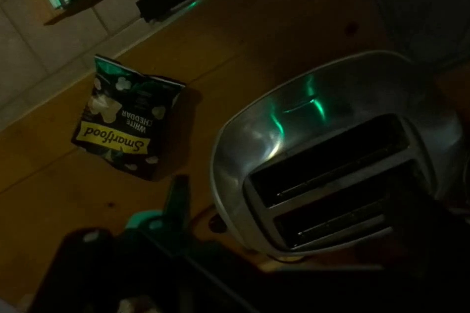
The camera is separated from the black packet by 48 cm.
The toaster appears at a camera distance of 31 cm.
